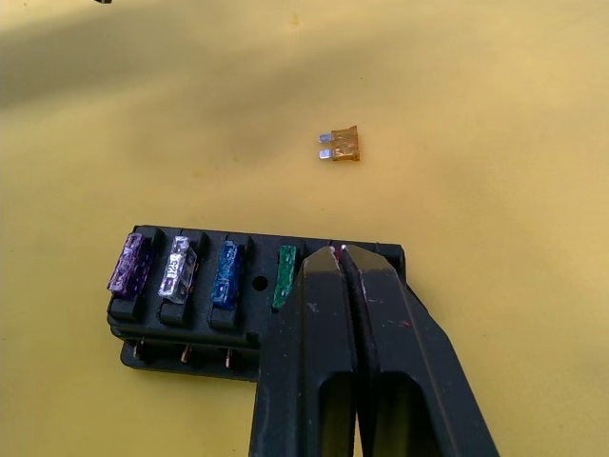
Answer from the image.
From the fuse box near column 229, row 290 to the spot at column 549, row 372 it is 0.11 meters.
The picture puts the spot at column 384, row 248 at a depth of 0.13 meters.
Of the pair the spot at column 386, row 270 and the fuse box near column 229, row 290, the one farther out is the fuse box near column 229, row 290.
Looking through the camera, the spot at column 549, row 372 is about 0.12 meters away.
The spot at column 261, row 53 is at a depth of 0.21 meters.
